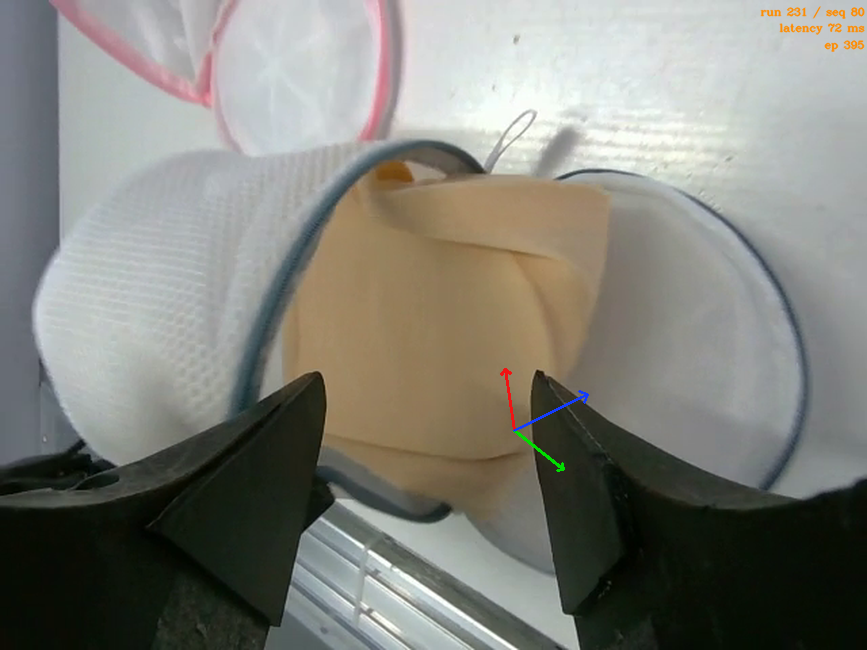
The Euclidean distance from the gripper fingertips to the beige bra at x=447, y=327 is 4 cm.
